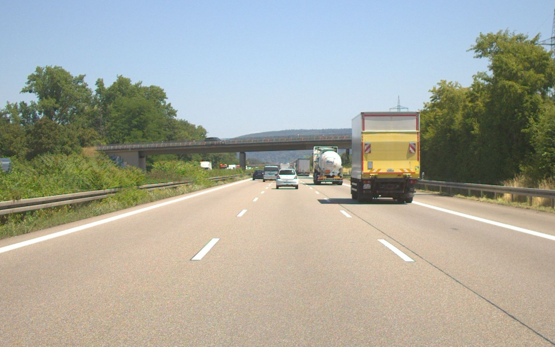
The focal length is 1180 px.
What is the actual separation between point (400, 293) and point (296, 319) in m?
2.66

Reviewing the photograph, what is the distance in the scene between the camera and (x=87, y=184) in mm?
42213

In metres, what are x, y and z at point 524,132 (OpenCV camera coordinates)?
(13.84, -2.29, 65.77)

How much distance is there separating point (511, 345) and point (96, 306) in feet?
15.8

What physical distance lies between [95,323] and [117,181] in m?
32.7

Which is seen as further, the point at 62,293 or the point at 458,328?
the point at 62,293

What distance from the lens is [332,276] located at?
647 inches

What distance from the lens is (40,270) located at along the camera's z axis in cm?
1698

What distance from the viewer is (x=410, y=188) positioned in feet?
166

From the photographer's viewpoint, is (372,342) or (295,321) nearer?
(372,342)

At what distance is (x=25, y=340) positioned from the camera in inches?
406

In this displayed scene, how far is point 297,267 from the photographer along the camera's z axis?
17.8 meters

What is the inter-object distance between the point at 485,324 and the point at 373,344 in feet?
6.03

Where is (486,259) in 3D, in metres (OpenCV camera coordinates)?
(3.47, 1.41, 19.52)

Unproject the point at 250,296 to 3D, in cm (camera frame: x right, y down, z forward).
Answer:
(-32, 144, 1384)

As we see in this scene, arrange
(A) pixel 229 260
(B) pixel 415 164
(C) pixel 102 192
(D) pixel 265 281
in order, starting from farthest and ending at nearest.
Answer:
(B) pixel 415 164 → (C) pixel 102 192 → (A) pixel 229 260 → (D) pixel 265 281

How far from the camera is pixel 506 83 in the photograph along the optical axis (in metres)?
67.3

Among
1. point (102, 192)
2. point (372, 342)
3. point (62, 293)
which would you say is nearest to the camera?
point (372, 342)

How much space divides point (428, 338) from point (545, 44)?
5953 centimetres

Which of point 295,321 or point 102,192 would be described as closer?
point 295,321

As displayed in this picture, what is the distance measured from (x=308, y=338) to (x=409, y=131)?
39.9m

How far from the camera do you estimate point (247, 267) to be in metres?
17.7

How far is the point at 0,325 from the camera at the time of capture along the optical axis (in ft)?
36.7
